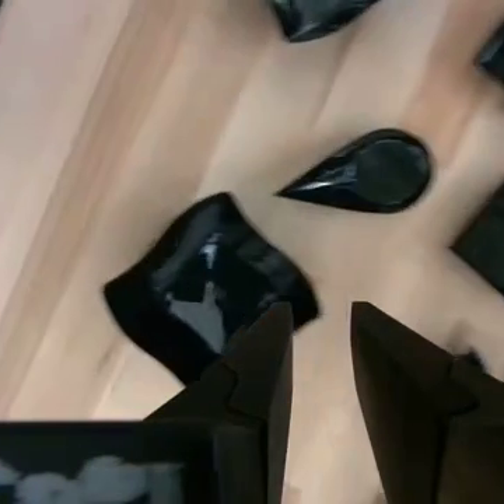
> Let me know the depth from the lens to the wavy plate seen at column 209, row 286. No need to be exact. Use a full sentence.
The range from the camera to the wavy plate seen at column 209, row 286 is 23 cm.
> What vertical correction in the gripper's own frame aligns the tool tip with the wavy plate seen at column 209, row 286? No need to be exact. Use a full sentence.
In the end effector's frame, the vertical correction needed to align with the wavy plate seen at column 209, row 286 is 4 cm down.
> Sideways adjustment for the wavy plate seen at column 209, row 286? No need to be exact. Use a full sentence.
Seen from the wrist camera, the wavy plate seen at column 209, row 286 is offset from the fingertips by 5 cm left.
